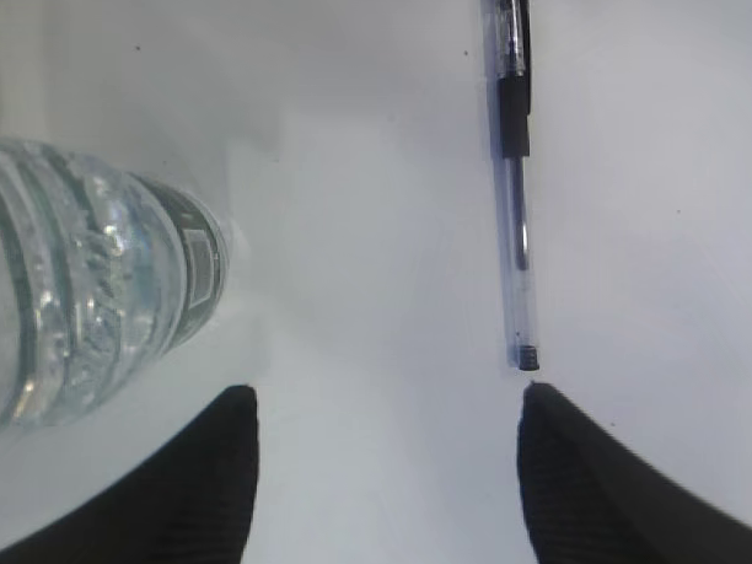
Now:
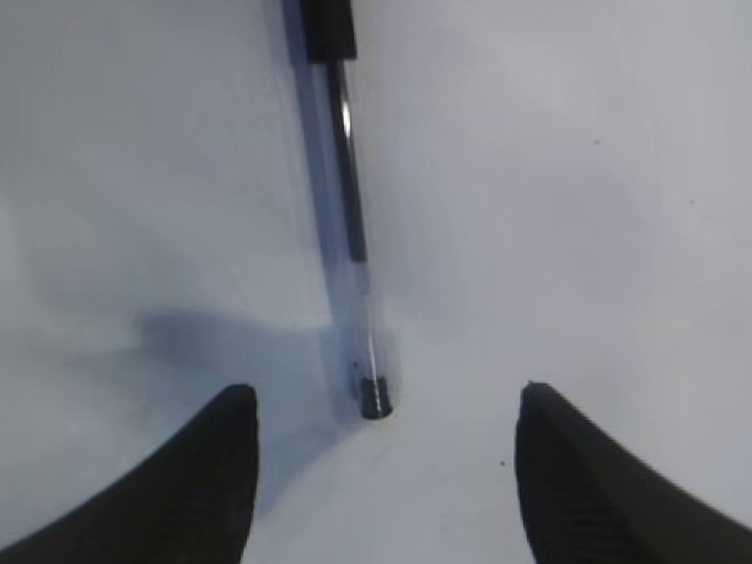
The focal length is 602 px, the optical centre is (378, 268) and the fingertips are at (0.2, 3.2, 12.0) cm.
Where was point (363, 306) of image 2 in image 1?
[524, 299]
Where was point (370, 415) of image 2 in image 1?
[523, 368]
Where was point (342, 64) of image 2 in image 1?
[521, 159]
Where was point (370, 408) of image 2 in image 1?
[524, 364]
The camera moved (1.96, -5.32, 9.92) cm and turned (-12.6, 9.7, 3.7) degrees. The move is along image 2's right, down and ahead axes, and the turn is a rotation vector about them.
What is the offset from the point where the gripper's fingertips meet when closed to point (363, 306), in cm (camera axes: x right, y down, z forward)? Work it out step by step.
Same point in image 1: (524, 299)
Lens distortion: small
Corrected for the turn = (524, 299) rotated by (12.6, -9.7, -3.7) degrees = (418, 160)
Parallax in y = 160 − 306 = -146 px
Pixels from centre = 160 − 268 = -108 px
Depth = (focal length × move down − pixels from centre × move ahead) / parallax = (602 × (-5.32) − (-108) × 9.92) / (-146) = (-3202.64 − (-1071.36)) / (-146) = -2131.28 / (-146) = 14.6 cm
Right of the camera = (x − centre x) × depth / focal length = (363 − 378) × 14.6 / 602 = -0.4 cm
Down from the camera = (y − centre y) × depth / focal length = (306 − 268) × 14.6 / 602 = 0.9 cm
Offset = (right, down, depth) − fingertips = (-0.4, 0.9, 14.6) − (0.2, 3.2, 12.0) = (-0.6, -2.3, 2.6) cm
Would the fingertips close on that exact spot? no
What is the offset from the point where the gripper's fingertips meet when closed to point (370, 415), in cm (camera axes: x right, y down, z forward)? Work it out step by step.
Same point in image 1: (523, 368)
Lens distortion: small
Corrected for the turn = (523, 368) rotated by (12.6, -9.7, -3.7) degrees = (419, 228)
Parallax in y = 228 − 415 = -187 px
Pixels from centre = 228 − 268 = -40 px
Depth = (focal length × move down − pixels from centre × move ahead) / parallax = (602 × (-5.32) − (-40) × 9.92) / (-187) = (-3202.64 − (-396.8)) / (-187) = -2805.84 / (-187) = 15.0 cm
Right of the camera = (x − centre x) × depth / focal length = (370 − 378) × 15.0 / 602 = -0.2 cm
Down from the camera = (y − centre y) × depth / focal length = (415 − 268) × 15.0 / 602 = 3.7 cm
Offset = (right, down, depth) − fingertips = (-0.2, 3.7, 15.0) − (0.2, 3.2, 12.0) = (-0.4, 0.5, 3.0) cm
Would the fingertips close on that exact spot? no
